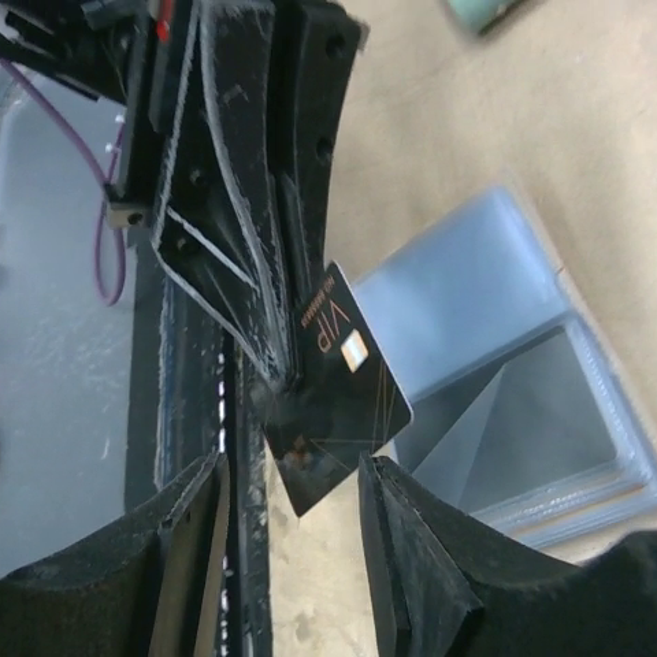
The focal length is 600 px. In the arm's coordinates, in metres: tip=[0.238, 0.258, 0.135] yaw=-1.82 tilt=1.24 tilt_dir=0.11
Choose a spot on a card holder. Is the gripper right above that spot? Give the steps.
Card holder: at (531, 412)
Where the gripper would land: (496, 502)
Gap right in the image ≈ 0.017 m
Gap up in the image ≈ 0.030 m
Image right, in the arm's axes = (cos(yaw), sin(yaw)) = (cos(-1.82), sin(-1.82)) = (-0.247, -0.969)
Image up, in the arm's axes = (-sin(yaw), cos(yaw)) = (0.969, -0.247)
Move = gap right · image right + gap up · image up = 0.017 · (-0.247, -0.969) + 0.030 · (0.969, -0.247) = (0.025, -0.024) m
Target = tip + move = (0.238, 0.258) + (0.025, -0.024) = (0.263, 0.234) m
Distance to move = √(0.025² + (-0.024)²) = 0.035 m
Lined up (within 0.02 m)? 0.035 ≥ 0.02, so no
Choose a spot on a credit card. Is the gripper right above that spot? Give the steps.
Credit card: at (345, 389)
Where the gripper would land: (496, 502)
Gap right in the image ≈ -0.004 m
Gap up in the image ≈ 0.029 m
Image right, in the arm's axes = (cos(yaw), sin(yaw)) = (cos(-1.82), sin(-1.82)) = (-0.247, -0.969)
Image up, in the arm's axes = (-sin(yaw), cos(yaw)) = (0.969, -0.247)
Move = gap right · image right + gap up · image up = -0.004 · (-0.247, -0.969) + 0.029 · (0.969, -0.247) = (0.029, -0.003) m
Target = tip + move = (0.238, 0.258) + (0.029, -0.003) = (0.267, 0.255) m
Distance to move = √(0.029² + (-0.003)²) = 0.029 m
Lined up (within 0.02 m)? 0.029 ≥ 0.02, so no
